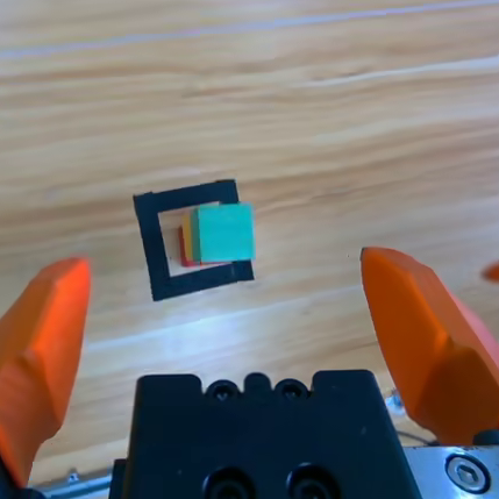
[request] To set a cup at the far right of the pair in the image, next to which object should it go, the square or the green cube near <227, 232>?
[reply] The green cube
[request] If this photo were flipped top-to-bottom, would the square be to the right or left of the green cube near <227, 232>?
[reply] Left
